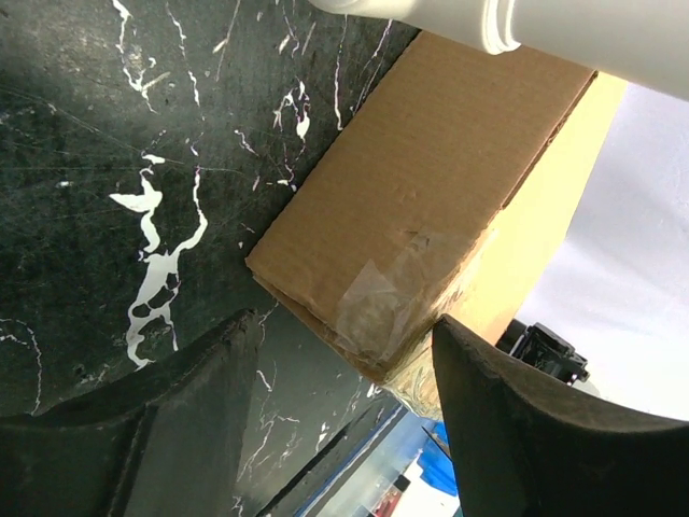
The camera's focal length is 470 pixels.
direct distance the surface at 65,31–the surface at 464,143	4 inches
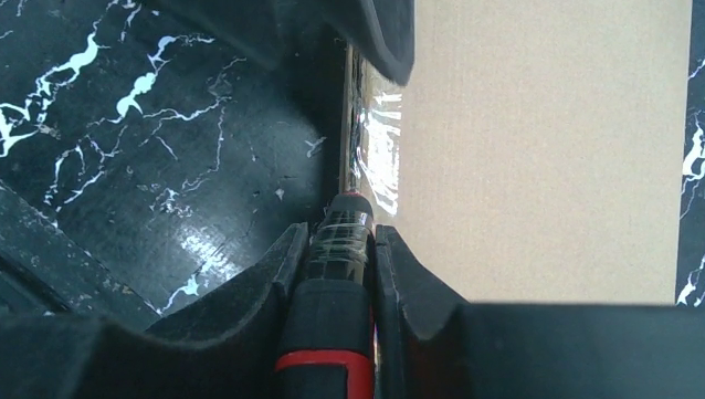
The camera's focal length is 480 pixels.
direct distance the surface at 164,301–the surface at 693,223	14 inches
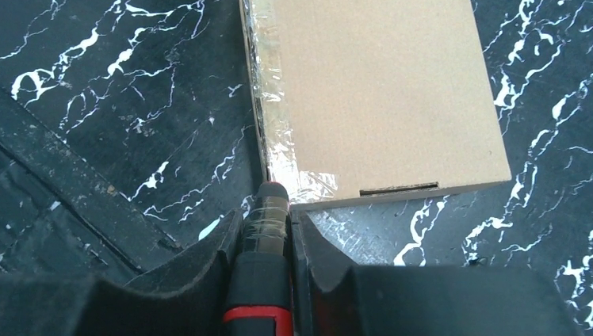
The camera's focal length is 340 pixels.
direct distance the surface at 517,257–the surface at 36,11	19 inches
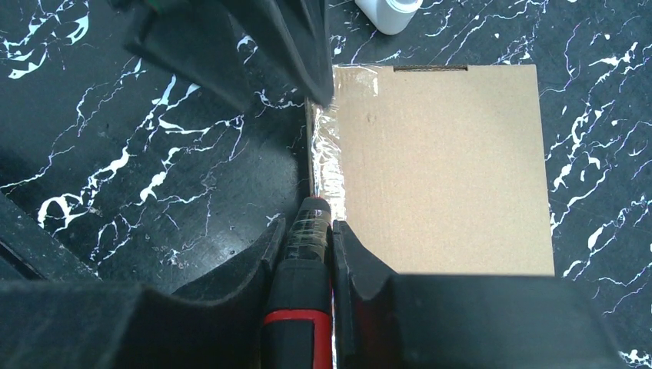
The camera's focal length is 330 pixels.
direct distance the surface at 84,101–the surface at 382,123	10 inches
